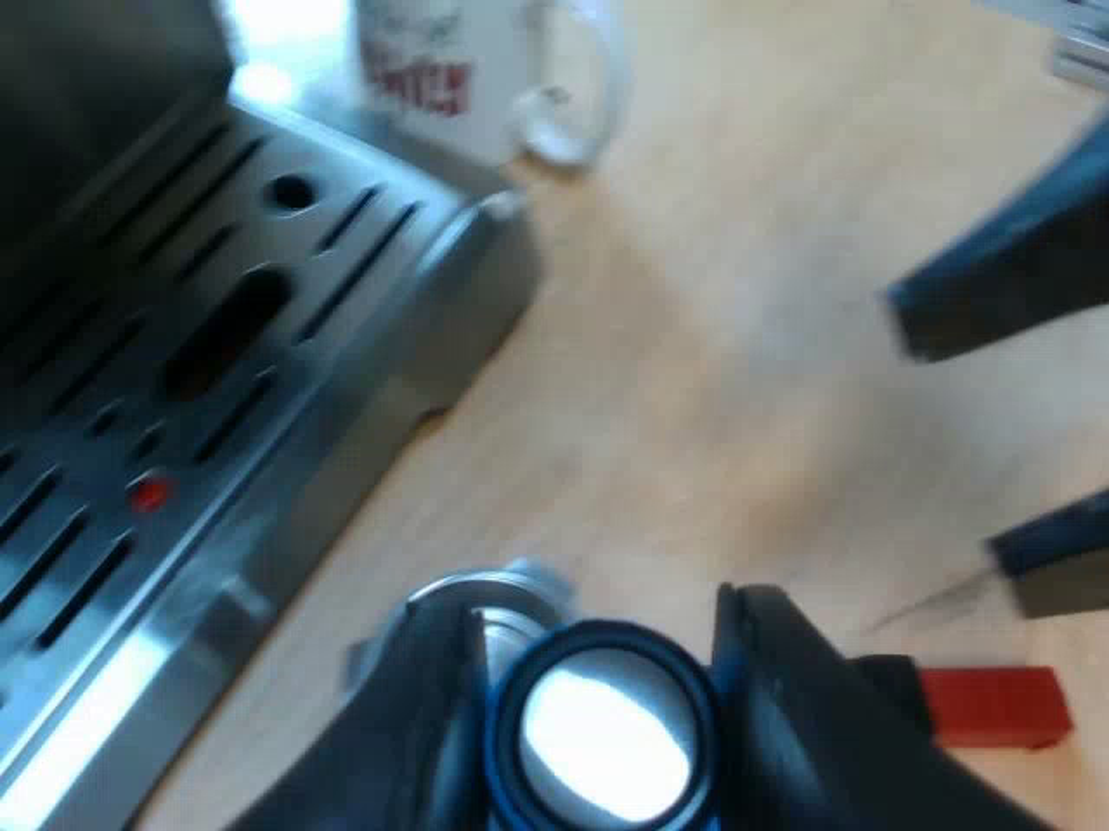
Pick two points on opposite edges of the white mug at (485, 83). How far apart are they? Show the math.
Actual span ≈ 10.2 cm
Edge pixels: (369, 83), (628, 83)
Span in the image = 628 − 369 = 259 px
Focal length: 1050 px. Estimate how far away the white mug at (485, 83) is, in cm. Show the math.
Distance from the camera = focal length × actual span ÷ span in the image = 1050 × 10.2 ÷ 259 = 41.4 cm
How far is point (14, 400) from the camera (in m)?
0.310
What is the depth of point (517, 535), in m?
0.354
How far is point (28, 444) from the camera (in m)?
0.302
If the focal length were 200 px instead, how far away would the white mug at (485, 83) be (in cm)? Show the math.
Distance from the camera = focal length × actual span ÷ span in the image = 200 × 10.2 ÷ 259 = 7.9 cm
